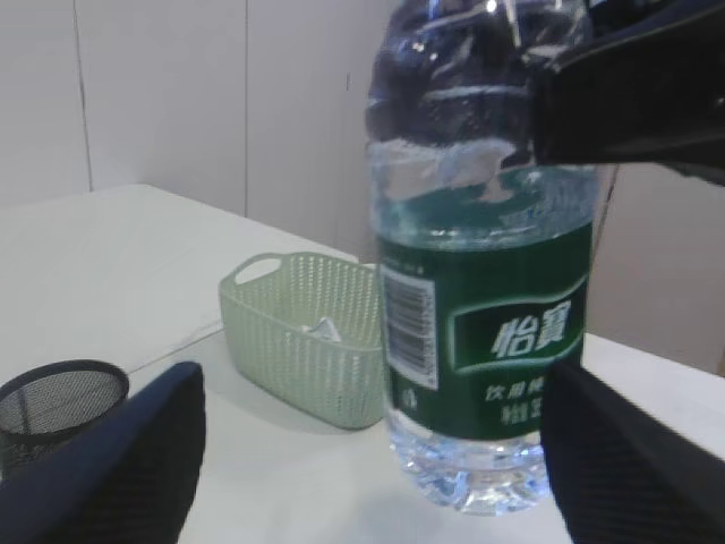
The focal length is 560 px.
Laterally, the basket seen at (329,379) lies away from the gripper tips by 3.4 cm left.
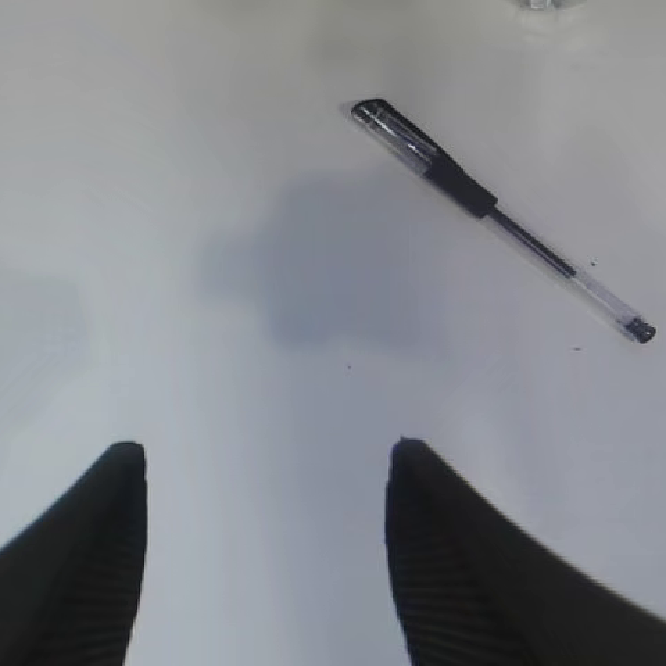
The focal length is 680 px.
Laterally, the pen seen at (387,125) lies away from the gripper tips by 5.0 cm right.
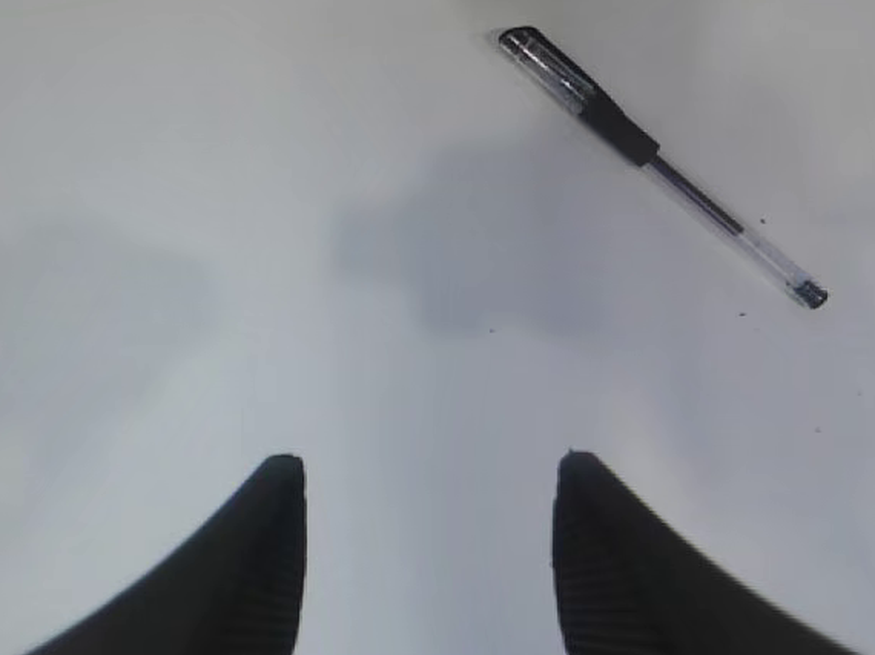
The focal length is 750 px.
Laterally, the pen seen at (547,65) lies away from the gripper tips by 4.3 cm right.
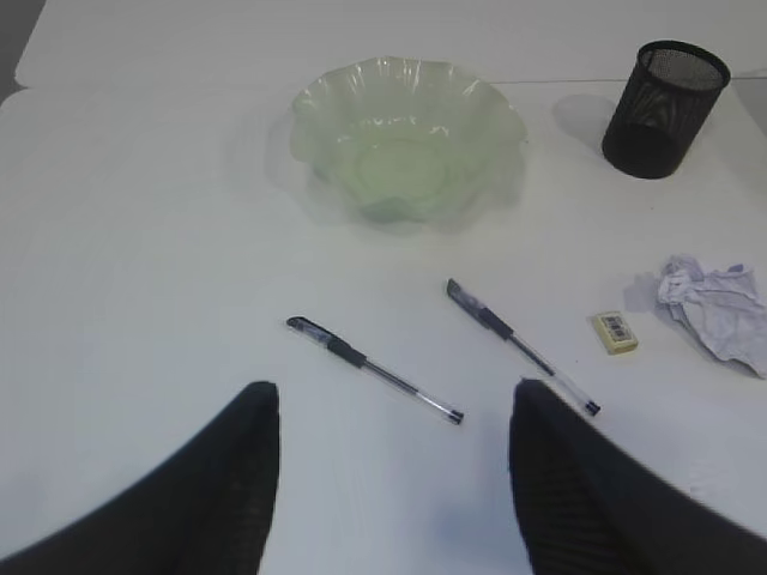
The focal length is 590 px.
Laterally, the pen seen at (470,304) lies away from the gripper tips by 6.5 cm right.
